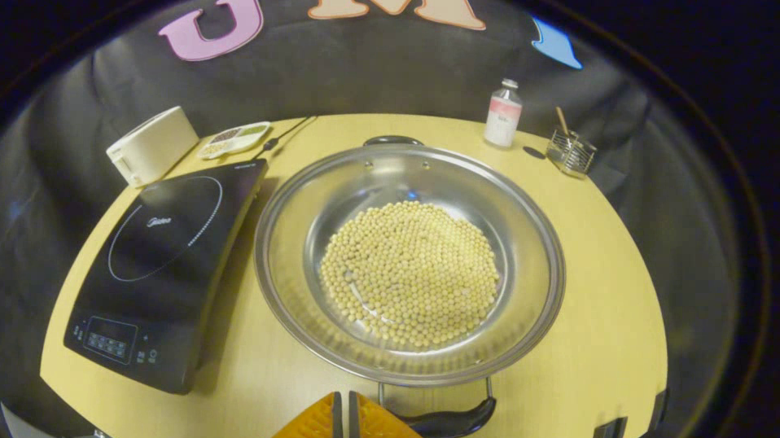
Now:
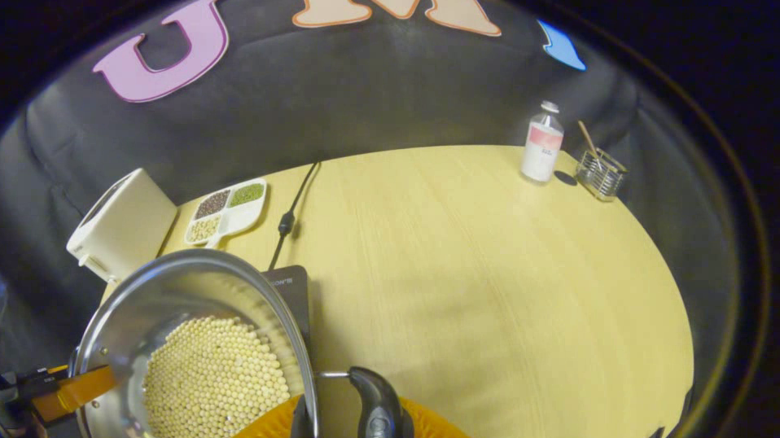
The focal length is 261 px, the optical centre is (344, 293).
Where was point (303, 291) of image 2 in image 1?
[258, 173]
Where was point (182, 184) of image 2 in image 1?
[207, 122]
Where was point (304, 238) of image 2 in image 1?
[281, 156]
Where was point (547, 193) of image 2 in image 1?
[507, 158]
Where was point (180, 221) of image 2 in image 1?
[198, 145]
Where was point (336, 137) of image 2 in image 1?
[333, 99]
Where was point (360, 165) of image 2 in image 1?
[346, 121]
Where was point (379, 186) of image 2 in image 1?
[353, 133]
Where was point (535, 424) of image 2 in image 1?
[424, 299]
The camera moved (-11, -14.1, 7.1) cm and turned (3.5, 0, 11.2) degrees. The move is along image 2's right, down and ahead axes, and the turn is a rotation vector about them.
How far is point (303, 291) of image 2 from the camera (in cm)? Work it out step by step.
Match in image 1: (258, 173)
Lens distortion: too large to triangulate
Estimated depth ~ 24.5 cm
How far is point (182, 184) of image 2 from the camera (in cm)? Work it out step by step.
Match in image 1: (207, 122)
Lens distortion: too large to triangulate
Estimated depth ~ 42.3 cm
